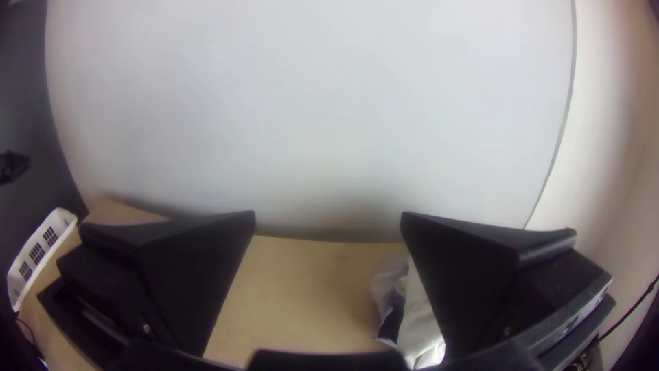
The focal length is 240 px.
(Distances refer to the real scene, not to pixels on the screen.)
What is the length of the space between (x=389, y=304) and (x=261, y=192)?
0.42m

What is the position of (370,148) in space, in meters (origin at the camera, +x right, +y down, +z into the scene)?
(0.087, -0.019, 0.510)

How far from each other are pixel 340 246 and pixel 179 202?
1.804ft

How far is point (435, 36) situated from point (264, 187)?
52.7 cm

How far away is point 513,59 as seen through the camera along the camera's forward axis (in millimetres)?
371

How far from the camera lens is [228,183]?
1.944ft

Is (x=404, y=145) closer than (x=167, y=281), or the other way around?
(x=167, y=281)

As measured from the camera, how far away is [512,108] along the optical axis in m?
0.42

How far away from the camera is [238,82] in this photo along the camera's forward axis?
1.523ft

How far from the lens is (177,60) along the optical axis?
0.44 meters

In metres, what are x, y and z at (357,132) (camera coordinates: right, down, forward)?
(0.057, -0.054, 0.495)

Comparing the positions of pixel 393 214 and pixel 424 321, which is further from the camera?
pixel 393 214

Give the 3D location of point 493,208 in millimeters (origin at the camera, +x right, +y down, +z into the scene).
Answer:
(476, 148, 555)

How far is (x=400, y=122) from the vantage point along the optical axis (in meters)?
0.47

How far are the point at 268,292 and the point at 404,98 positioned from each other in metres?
0.46

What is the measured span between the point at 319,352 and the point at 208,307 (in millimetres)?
320

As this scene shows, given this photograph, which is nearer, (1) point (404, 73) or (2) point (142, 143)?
(1) point (404, 73)

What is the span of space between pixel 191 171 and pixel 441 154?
657 mm

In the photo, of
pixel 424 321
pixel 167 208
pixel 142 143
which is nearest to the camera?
pixel 424 321

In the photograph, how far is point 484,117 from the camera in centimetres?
44.4

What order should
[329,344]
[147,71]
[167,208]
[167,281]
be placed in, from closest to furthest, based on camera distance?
[167,281]
[329,344]
[147,71]
[167,208]

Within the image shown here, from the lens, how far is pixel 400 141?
1.623ft

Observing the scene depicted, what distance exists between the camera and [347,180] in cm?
55.2
